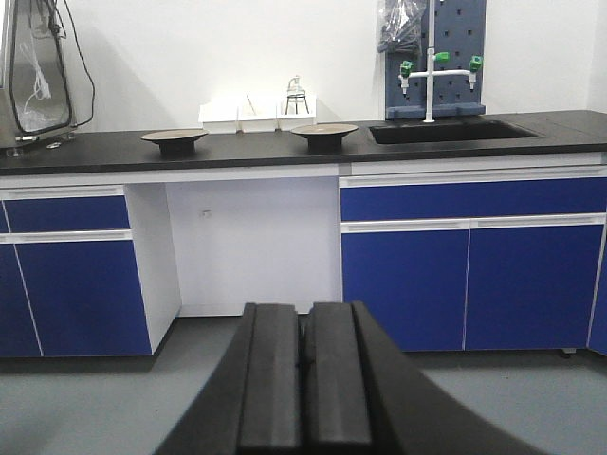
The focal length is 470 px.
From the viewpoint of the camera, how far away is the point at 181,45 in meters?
2.01

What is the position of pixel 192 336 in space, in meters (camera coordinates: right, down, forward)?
(-0.452, 0.489, 1.891)

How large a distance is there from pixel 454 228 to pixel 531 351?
598 millimetres

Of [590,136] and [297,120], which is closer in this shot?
[590,136]

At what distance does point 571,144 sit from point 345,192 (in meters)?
0.65

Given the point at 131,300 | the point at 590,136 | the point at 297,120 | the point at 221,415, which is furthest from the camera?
the point at 297,120

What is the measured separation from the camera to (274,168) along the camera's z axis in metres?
1.40

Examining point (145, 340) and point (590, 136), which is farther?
point (145, 340)

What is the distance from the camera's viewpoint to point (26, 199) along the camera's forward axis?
4.864 ft

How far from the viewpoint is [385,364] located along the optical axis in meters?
0.09

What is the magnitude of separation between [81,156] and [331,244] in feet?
3.13

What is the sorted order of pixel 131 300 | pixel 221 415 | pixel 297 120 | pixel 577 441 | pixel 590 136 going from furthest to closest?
pixel 297 120 > pixel 131 300 > pixel 590 136 > pixel 577 441 > pixel 221 415

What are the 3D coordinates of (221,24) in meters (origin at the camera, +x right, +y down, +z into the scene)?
(-0.349, -0.810, 1.974)

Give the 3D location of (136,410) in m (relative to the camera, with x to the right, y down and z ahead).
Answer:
(-0.537, 0.623, 1.506)

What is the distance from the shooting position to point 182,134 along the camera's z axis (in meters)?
1.65

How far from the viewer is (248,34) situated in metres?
1.98

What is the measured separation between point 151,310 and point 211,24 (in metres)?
1.20

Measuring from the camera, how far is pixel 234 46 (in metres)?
2.00

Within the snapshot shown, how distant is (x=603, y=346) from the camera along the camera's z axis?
58.89 inches

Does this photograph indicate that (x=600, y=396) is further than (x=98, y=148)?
No

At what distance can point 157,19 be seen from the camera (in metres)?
1.98

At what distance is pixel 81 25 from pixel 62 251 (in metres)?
1.06

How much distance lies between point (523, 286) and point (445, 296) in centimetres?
23.9
